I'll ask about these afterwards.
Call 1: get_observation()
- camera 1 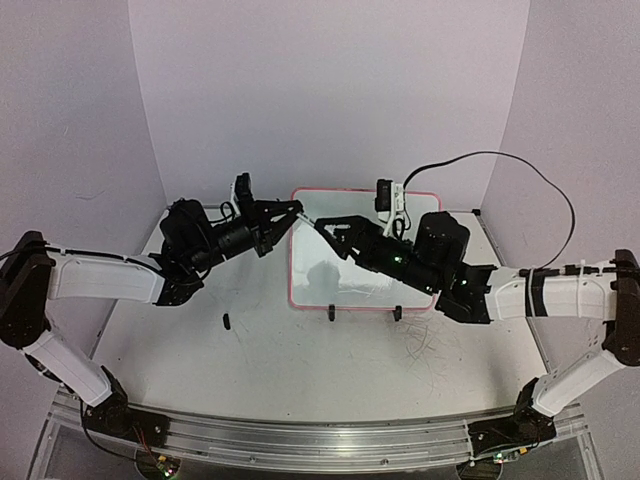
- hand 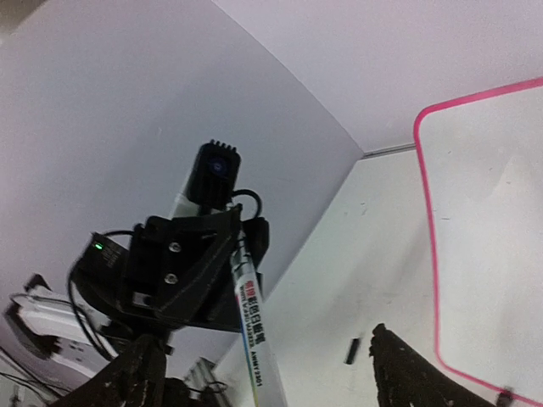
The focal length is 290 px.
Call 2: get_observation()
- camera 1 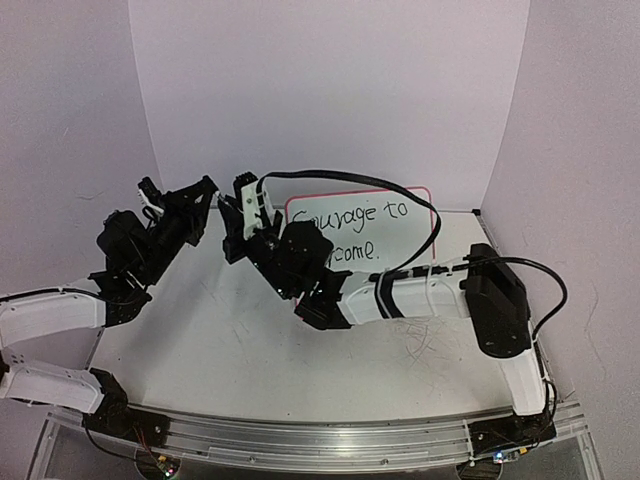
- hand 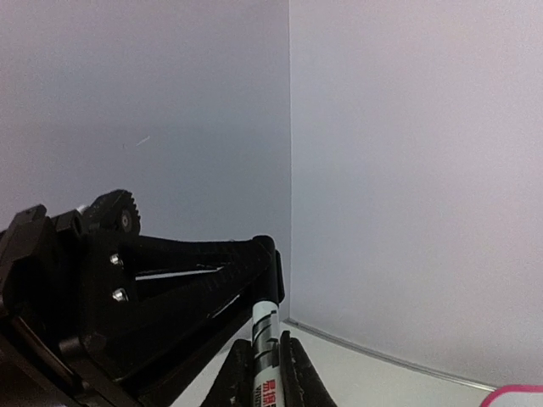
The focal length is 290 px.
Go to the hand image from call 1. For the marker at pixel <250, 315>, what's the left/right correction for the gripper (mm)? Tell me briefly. It comes to 8mm to the left.
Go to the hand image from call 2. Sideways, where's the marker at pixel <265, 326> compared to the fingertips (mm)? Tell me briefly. Probably 2mm to the left.
